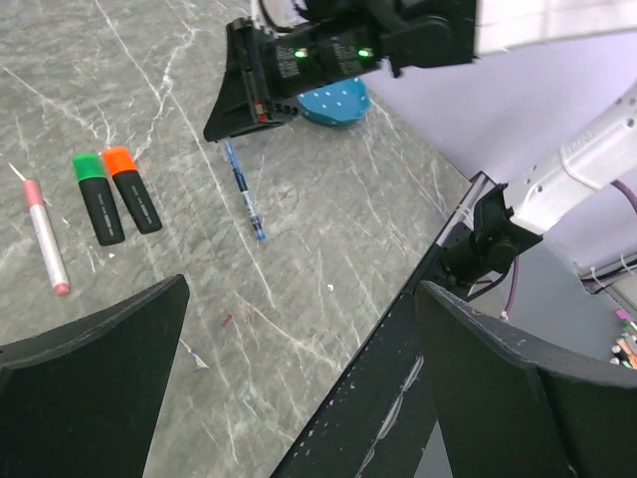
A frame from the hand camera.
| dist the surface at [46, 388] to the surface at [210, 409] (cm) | 31 |
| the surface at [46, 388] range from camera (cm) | 7 |
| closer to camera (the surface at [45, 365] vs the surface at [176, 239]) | surface at [45, 365] |
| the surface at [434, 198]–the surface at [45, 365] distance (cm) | 66 |
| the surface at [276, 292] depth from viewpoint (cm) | 44 |
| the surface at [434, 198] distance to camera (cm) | 67 |
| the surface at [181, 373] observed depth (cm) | 36 |
